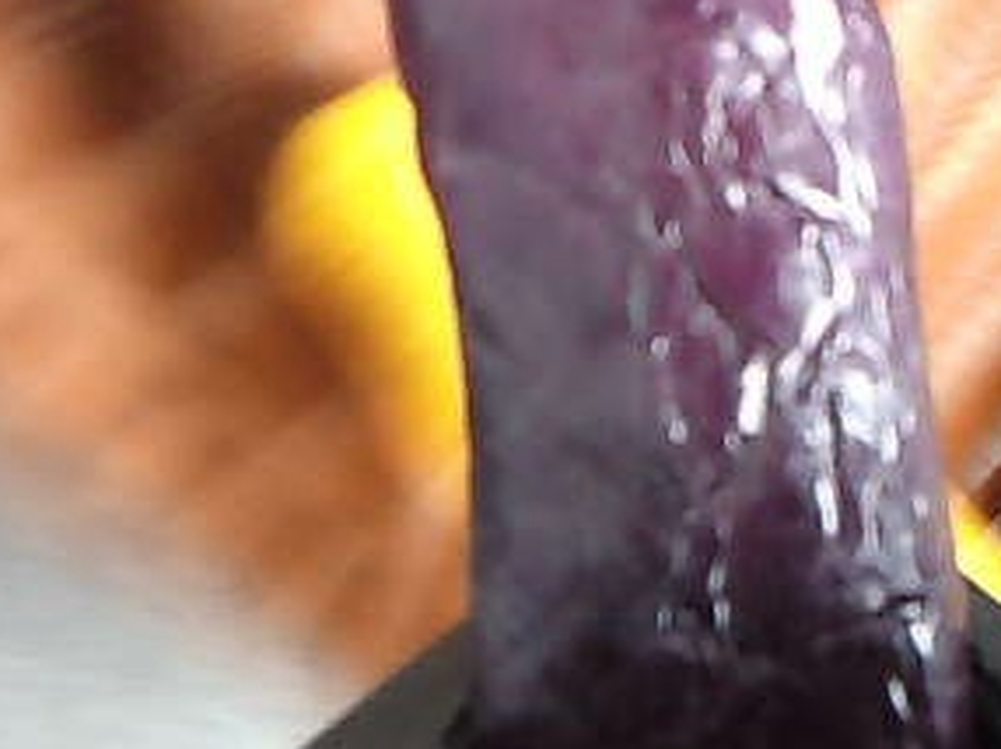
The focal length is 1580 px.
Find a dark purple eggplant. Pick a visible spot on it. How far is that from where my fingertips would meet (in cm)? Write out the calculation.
Where the fingertips would meet: pixel (736, 627), depth ≈ 13.3 cm
Dark purple eggplant: pixel (645, 50), depth ≈ 10.3 cm
Forward = object depth - fingertip depth = 10.3 - 13.3 = -3.0 cm
Right of the fingertips ≈ -0.6 cm
Down from the fingertips ≈ -4.3 cm
Total distance = sqrt(forward^2 + right^2 + down^2) = sqrt((-3.0)^2 + (-0.6)^2 + (-4.3)^2) = 5.3 cm
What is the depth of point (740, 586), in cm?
9.9
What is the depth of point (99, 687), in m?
0.296
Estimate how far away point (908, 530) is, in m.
0.101
